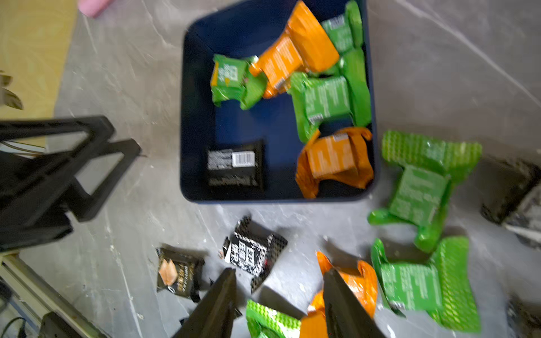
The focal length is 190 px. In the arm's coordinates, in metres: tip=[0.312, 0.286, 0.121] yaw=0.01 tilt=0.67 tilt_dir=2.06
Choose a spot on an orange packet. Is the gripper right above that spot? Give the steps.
Orange packet: pixel (337, 160)
Going straight down, the gripper lands at: (313, 234)
Error right in the picture ≈ 0.028 m
Error up in the picture ≈ 0.068 m
Picture right, in the arm's axes = (cos(yaw), sin(yaw)) = (cos(0.01), sin(0.01)) = (1.000, 0.010)
Picture up, in the arm's axes = (-sin(yaw), cos(yaw)) = (-0.010, 1.000)
Move = error right · picture right + error up · picture up = 0.028 · (1.000, 0.010) + 0.068 · (-0.010, 1.000) = (0.027, 0.068) m
Target = tip + move = (0.312, 0.286) + (0.027, 0.068) = (0.339, 0.354) m
Distance to move = √(0.027² + 0.068²) = 0.073 m
Lined up (within 0.02 m)? 0.073 ≥ 0.02, so no
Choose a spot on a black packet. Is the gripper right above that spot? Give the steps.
Black packet: pixel (234, 167)
Going straight down, the gripper lands at: (313, 234)
Error right in the picture ≈ -0.084 m
Error up in the picture ≈ 0.068 m
Picture right, in the arm's axes = (cos(yaw), sin(yaw)) = (cos(0.01), sin(0.01)) = (1.000, 0.010)
Picture up, in the arm's axes = (-sin(yaw), cos(yaw)) = (-0.010, 1.000)
Move = error right · picture right + error up · picture up = -0.084 · (1.000, 0.010) + 0.068 · (-0.010, 1.000) = (-0.085, 0.067) m
Target = tip + move = (0.312, 0.286) + (-0.085, 0.067) = (0.227, 0.353) m
Distance to move = √((-0.085)² + 0.067²) = 0.108 m
Lined up (within 0.02 m)? 0.108 ≥ 0.02, so no
